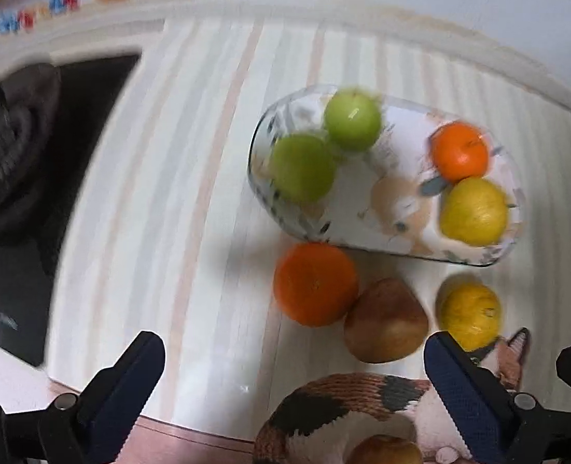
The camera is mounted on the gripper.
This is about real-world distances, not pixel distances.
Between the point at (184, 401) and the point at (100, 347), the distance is 9 centimeters.
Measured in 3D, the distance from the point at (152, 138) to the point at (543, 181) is 47 centimeters.
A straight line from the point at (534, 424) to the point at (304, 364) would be 22 centimeters long.
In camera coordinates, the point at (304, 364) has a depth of 25 centimeters.
